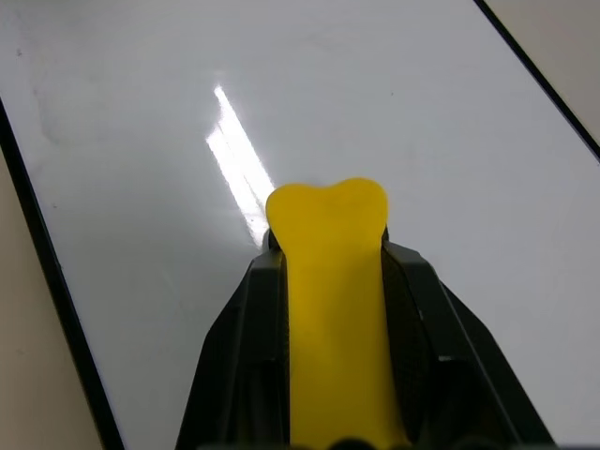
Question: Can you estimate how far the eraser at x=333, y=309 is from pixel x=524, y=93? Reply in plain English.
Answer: Taking depth into account, pixel x=524, y=93 and the eraser at x=333, y=309 are 124 millimetres apart.

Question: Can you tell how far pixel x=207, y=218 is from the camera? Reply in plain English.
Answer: Relative to the camera, pixel x=207, y=218 sits at a depth of 113 millimetres.

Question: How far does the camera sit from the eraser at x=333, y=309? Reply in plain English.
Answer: Looking through the camera, the eraser at x=333, y=309 is about 87 millimetres away.

